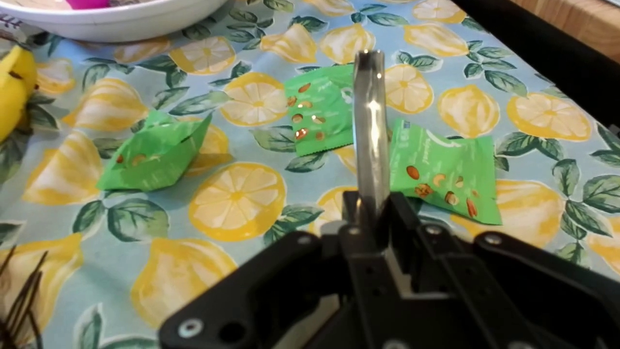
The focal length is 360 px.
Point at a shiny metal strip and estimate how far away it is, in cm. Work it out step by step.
Location: (371, 117)
Endpoints: (353, 134), (386, 132)
Span in the image = sqrt((386 - 353)^2 + (134 - 132)^2) = 33 px
Real span: about 1.5 cm
Distance = focal length * real span / span in the image = 360 * 1.5 / 33 = 16.4 cm
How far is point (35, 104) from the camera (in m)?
0.348
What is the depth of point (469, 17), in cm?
49.2
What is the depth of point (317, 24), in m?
0.470
